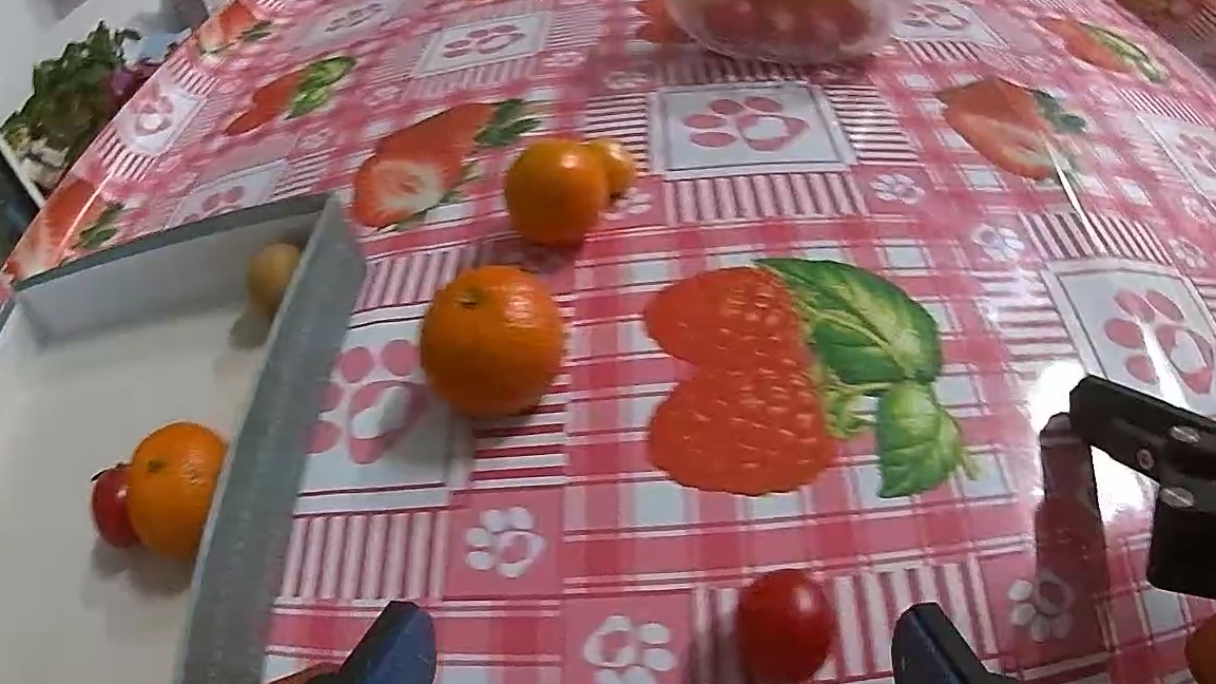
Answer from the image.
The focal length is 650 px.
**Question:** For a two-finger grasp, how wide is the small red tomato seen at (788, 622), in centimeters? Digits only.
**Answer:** 2

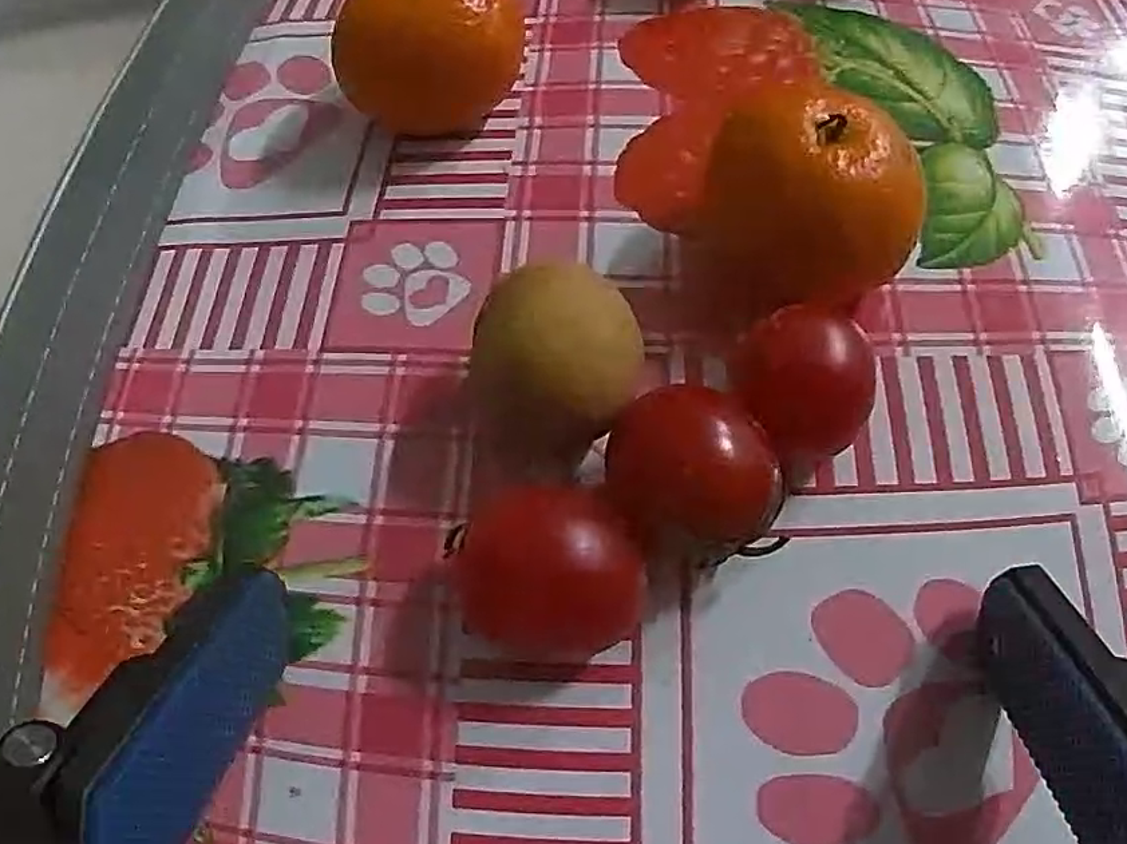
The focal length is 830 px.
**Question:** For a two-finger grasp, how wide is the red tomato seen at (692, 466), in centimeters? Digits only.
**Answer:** 2

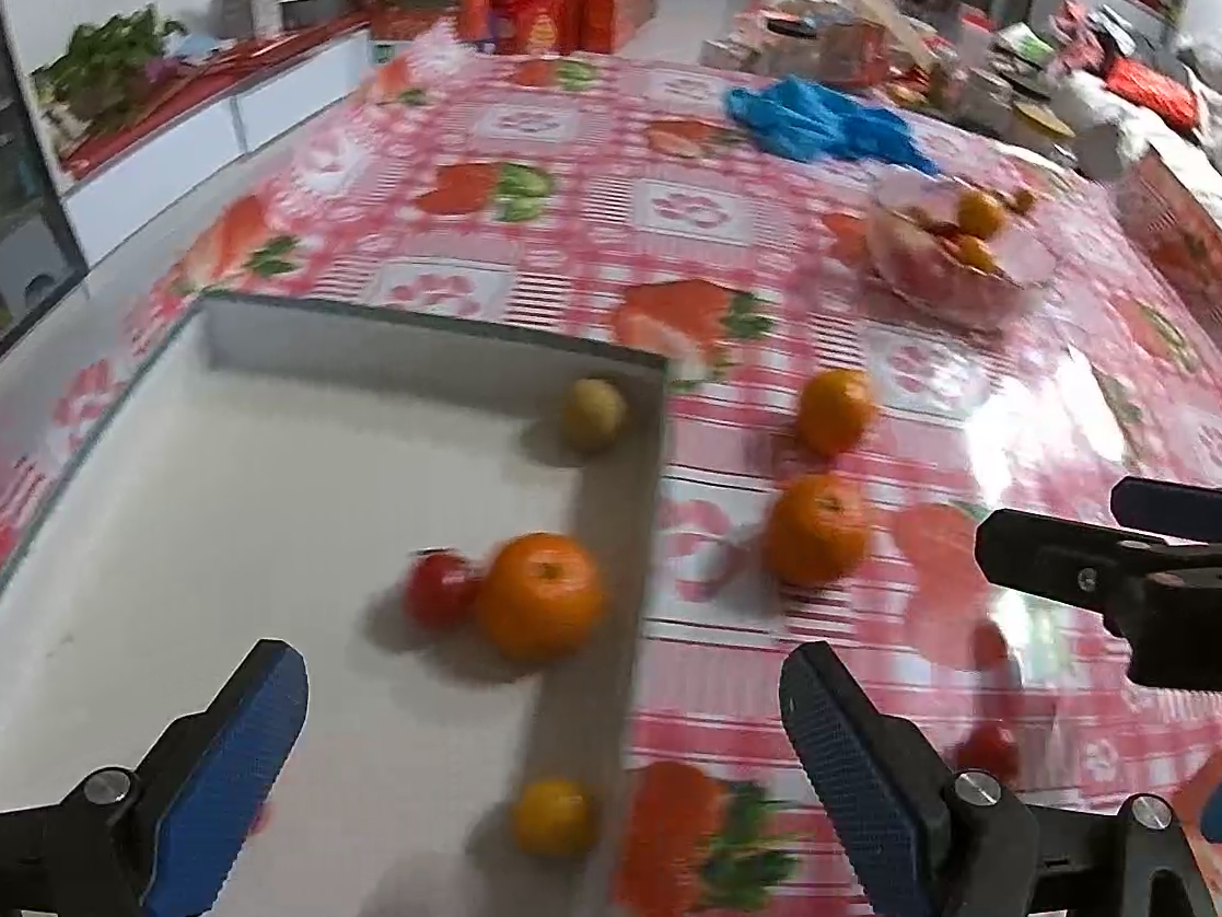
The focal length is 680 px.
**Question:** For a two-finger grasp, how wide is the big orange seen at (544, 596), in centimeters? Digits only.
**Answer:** 4

